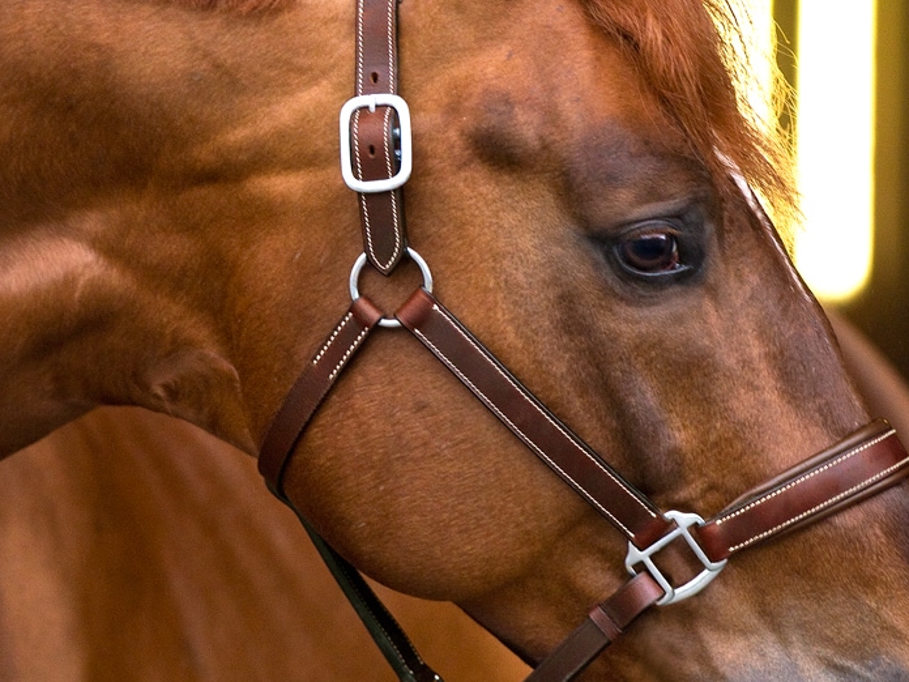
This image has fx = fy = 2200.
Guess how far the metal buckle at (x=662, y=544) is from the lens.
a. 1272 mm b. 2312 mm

a

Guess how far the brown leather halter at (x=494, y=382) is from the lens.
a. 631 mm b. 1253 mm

b

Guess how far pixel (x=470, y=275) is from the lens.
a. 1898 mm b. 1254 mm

b

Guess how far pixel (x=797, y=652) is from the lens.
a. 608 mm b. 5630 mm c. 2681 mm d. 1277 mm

d

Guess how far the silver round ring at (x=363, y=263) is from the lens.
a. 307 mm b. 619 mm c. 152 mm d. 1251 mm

d

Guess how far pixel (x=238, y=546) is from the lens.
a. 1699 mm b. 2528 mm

a

